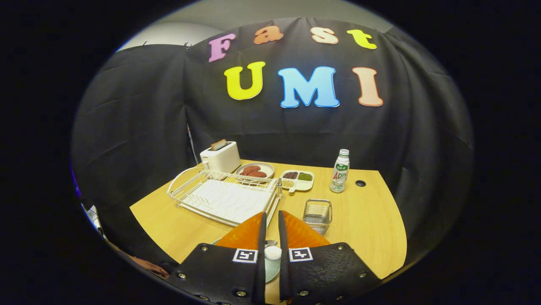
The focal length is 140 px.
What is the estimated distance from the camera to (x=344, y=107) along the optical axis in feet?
2.20

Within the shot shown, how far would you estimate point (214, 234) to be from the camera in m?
0.34

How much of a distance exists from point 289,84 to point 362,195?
764 millimetres

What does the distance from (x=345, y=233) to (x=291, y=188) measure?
0.992 feet

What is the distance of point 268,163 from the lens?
86.5 cm

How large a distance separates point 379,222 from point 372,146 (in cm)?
55.9

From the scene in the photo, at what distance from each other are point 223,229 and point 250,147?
66.8 centimetres

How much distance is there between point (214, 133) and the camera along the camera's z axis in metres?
0.96

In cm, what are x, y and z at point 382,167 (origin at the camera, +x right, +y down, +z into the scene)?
(71.6, 7.1, 72.0)

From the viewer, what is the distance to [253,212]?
44.2 cm

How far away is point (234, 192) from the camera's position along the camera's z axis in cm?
54.6

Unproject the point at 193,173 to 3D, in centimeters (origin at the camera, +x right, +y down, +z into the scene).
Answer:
(-53.1, 11.1, 78.8)

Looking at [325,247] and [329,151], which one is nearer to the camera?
[325,247]

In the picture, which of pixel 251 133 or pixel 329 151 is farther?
pixel 251 133

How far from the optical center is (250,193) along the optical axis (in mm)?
541

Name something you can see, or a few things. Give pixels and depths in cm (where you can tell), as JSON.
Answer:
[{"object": "pale green plate", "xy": [270, 269]}, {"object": "wooden table", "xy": [367, 228], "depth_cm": 30.9}, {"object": "white wire dish rack", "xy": [224, 197]}, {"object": "white toaster", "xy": [219, 156], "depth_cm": 63.0}, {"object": "divided snack tray", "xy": [298, 178], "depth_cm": 63.7}, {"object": "spoon", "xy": [271, 250]}]

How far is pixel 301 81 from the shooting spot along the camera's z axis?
0.68m
